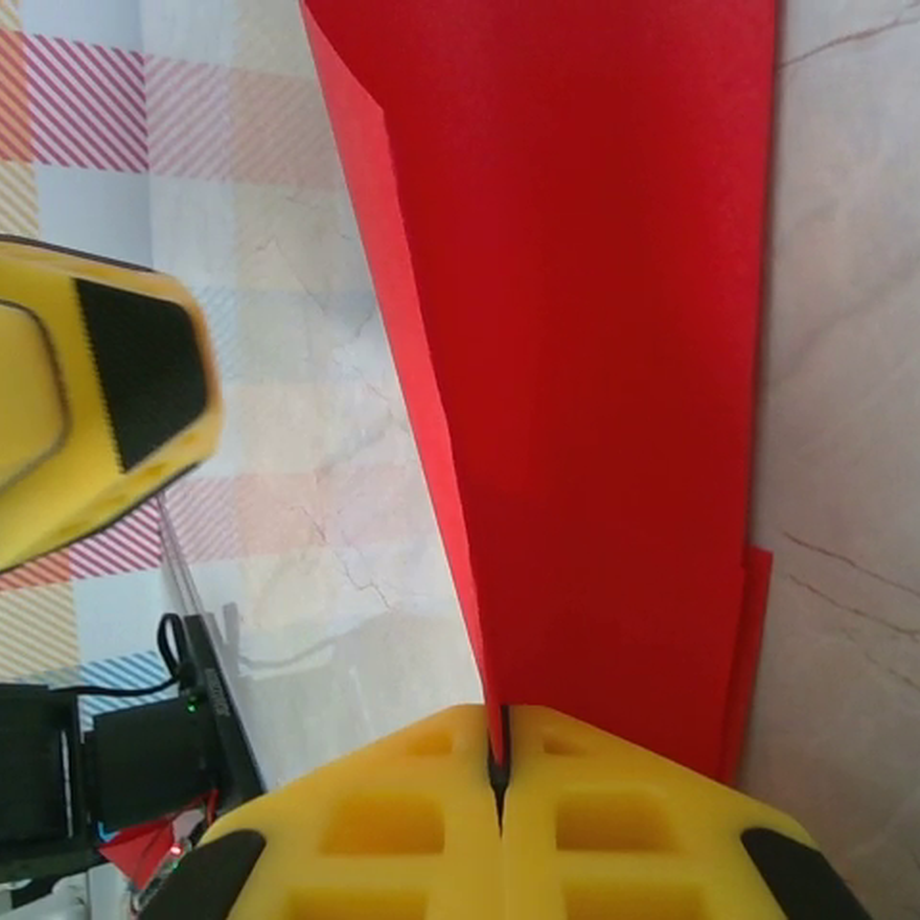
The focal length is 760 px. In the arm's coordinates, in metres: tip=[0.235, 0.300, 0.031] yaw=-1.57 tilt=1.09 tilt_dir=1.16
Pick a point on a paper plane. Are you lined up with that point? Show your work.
Paper plane: at (593, 347)
Where the gripper would land if lowered straight down: (640, 708)
Error right in the picture ≈ 0.011 m, ignoring height (the point only appears left of the landing spot because of the viewpoint)
Error up in the picture ≈ 0.048 m
Picture right, in the arm's axes = (cos(yaw), sin(yaw)) = (cos(-1.57), sin(-1.57)) = (0.001, -1.000)
Picture up, in the arm's axes = (-sin(yaw), cos(yaw)) = (1.000, 0.001)
Move = error right * picture right + error up * picture up = 0.011 * (0.001, -1.000) + 0.048 * (1.000, 0.001) = (0.048, -0.011) m
Goal = tip + move = (0.235, 0.300) + (0.048, -0.011) = (0.283, 0.289) m
Distance to move = sqrt(0.048^2 + (-0.011)^2) = 0.049 m
Lined up (within 0.02 m)? 0.049 >= 0.02, so no
